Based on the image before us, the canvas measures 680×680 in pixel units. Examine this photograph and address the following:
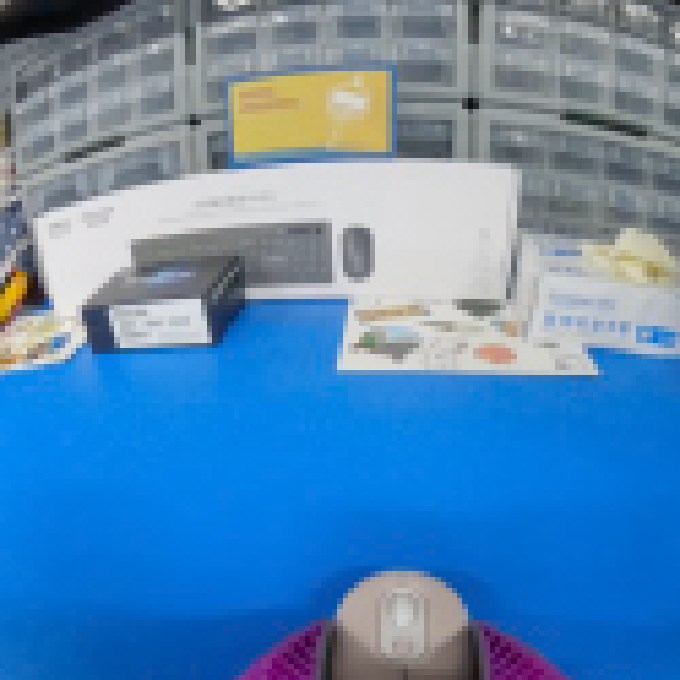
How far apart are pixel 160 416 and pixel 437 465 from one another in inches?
8.13

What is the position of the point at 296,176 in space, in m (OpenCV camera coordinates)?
(-0.043, -0.155, 0.429)

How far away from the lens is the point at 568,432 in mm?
289

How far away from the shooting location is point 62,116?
1.581 feet

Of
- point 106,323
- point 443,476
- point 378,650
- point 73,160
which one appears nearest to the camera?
point 378,650

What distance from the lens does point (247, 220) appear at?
456 mm

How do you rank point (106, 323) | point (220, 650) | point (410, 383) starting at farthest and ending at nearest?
point (106, 323), point (410, 383), point (220, 650)

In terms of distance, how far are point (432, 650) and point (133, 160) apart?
570 millimetres

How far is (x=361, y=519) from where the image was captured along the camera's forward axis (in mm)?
239

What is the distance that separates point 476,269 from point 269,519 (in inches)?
12.38

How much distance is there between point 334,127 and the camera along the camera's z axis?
402 mm

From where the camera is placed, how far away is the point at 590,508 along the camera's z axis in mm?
229

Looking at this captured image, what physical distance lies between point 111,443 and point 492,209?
14.80 inches

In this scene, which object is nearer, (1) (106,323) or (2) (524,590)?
(2) (524,590)

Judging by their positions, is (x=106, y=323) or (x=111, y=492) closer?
(x=111, y=492)

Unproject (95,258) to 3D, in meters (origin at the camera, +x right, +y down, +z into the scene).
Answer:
(-0.283, -0.108, 0.495)

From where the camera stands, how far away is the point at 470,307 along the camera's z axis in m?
0.455

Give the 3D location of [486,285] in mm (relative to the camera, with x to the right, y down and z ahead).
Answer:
(142, -58, 455)

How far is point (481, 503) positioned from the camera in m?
0.242

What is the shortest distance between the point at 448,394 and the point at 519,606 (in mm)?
172

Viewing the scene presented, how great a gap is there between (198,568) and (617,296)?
14.66 inches

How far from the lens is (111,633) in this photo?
0.182 metres
